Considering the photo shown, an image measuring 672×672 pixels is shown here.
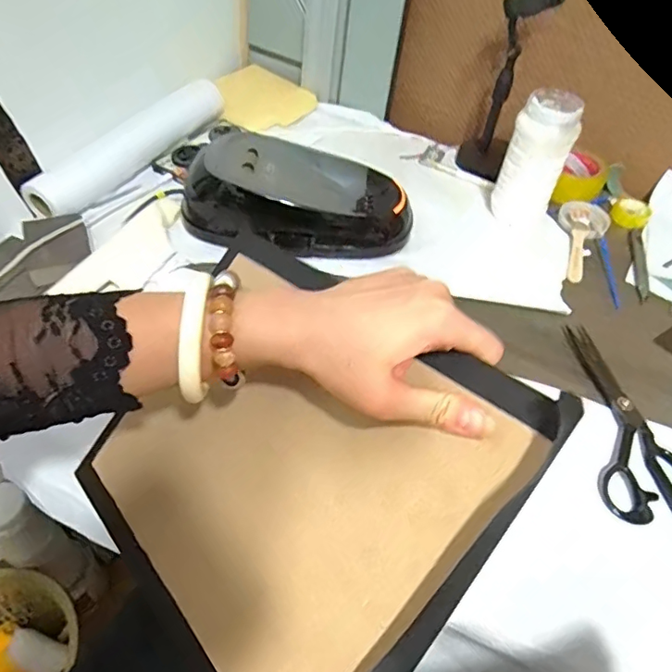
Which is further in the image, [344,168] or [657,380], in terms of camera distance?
[344,168]

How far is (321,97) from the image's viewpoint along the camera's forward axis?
0.929 meters

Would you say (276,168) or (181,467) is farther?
(276,168)

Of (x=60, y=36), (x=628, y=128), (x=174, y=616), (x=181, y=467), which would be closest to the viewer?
(x=181, y=467)

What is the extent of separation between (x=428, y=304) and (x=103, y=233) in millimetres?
583

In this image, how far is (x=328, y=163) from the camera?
736 mm

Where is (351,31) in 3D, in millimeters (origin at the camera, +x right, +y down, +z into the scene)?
(25, -495, 859)

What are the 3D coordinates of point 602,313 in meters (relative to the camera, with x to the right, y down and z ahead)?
(0.333, -0.028, 0.660)

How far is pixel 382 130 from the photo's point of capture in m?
0.896

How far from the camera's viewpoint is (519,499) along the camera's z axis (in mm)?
264

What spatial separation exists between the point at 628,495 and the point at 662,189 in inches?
21.50

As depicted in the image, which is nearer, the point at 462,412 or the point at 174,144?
the point at 462,412

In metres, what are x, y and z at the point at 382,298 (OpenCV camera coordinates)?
(0.026, -0.021, 0.294)

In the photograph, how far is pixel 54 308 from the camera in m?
0.303

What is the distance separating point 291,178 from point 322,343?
465 mm

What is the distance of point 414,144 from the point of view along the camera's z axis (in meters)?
0.874

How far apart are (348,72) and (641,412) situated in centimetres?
70.1

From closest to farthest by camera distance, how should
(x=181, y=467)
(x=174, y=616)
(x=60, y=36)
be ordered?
(x=181, y=467), (x=174, y=616), (x=60, y=36)

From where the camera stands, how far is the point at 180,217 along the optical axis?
71.3cm

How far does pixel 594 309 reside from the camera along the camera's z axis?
663mm

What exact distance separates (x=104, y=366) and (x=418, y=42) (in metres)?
0.753

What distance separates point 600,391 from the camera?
0.567 m

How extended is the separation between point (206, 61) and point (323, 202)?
1.495ft
